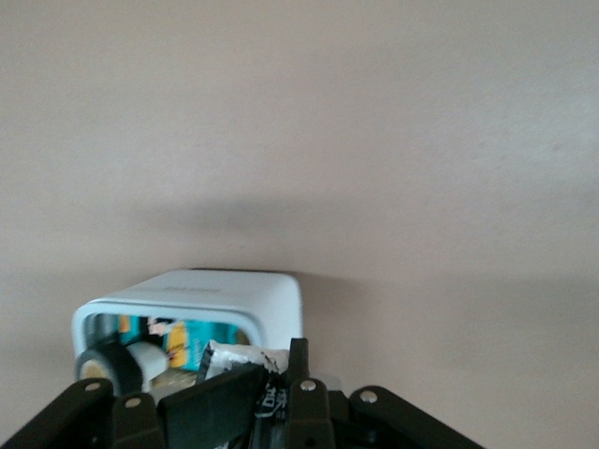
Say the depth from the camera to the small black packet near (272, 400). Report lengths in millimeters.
132mm

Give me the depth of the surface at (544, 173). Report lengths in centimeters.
28.6cm

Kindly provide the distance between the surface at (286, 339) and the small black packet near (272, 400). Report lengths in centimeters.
15.2cm

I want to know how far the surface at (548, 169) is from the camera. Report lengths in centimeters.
28.5cm

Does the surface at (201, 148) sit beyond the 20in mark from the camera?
no

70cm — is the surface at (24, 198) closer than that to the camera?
yes

